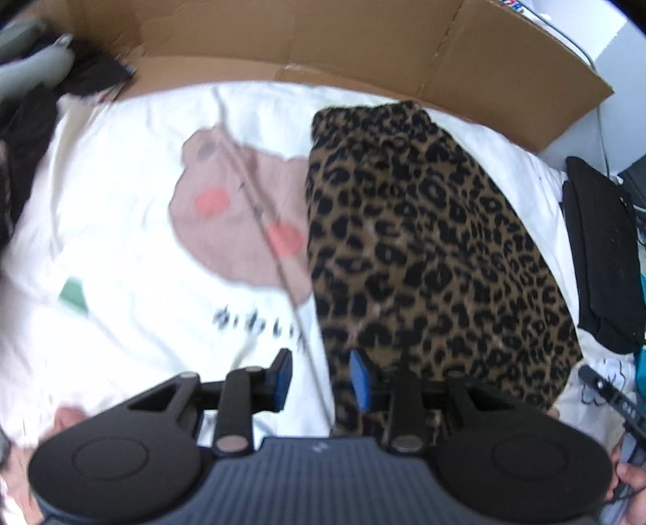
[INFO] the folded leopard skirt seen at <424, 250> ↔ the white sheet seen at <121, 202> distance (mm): 311
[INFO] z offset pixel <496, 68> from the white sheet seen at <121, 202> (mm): 44
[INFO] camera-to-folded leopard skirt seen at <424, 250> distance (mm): 271
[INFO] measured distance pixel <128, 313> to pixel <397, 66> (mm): 494
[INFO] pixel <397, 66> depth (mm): 374
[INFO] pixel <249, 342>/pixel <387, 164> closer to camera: pixel <249, 342>
